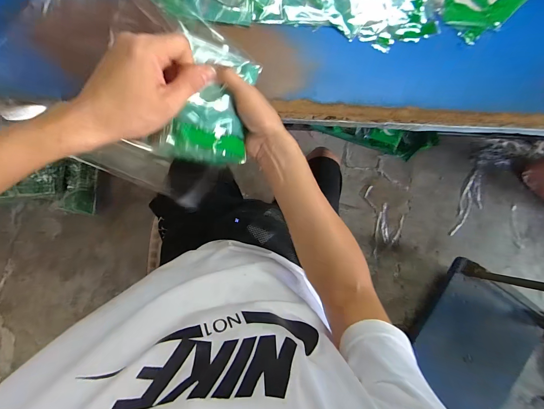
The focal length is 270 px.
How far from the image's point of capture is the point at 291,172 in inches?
14.37

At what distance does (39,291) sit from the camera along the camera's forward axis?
3.594 ft

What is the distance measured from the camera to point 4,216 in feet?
3.48

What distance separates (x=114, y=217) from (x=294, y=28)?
983 millimetres

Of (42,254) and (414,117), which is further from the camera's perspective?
(42,254)

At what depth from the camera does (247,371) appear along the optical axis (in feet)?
0.81

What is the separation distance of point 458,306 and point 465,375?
0.26m

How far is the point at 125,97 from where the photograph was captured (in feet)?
0.78

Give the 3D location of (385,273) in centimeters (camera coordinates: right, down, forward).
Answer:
(53.7, 32.5, 128.5)

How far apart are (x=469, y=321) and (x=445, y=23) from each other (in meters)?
1.10

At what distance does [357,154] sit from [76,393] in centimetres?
118.9

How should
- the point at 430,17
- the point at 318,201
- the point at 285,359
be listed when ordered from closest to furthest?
the point at 285,359 < the point at 318,201 < the point at 430,17

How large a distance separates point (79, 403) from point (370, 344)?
269mm

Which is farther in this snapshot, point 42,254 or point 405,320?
point 405,320

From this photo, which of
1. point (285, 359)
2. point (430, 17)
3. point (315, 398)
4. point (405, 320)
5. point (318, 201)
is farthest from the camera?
point (405, 320)

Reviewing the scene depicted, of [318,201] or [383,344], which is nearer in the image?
[383,344]

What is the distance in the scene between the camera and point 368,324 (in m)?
0.30

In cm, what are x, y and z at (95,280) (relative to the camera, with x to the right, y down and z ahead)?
(-72.2, 31.3, 110.9)

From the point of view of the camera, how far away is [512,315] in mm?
1070

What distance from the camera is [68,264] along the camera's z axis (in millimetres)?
1101

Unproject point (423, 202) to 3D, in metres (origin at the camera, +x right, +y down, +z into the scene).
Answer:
(0.717, -0.008, 1.279)

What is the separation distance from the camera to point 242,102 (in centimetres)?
34.2

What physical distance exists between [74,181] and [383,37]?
109.8 centimetres
